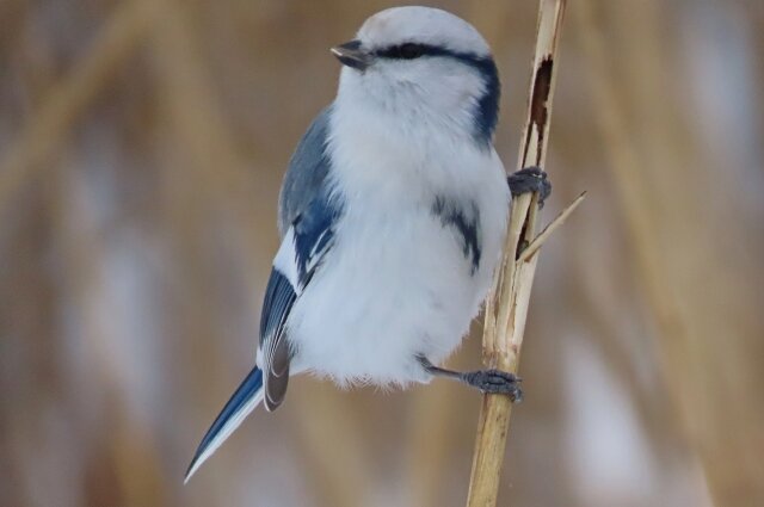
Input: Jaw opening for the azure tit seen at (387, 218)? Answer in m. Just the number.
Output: 0.049
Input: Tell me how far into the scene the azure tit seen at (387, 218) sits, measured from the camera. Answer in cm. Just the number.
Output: 30.2
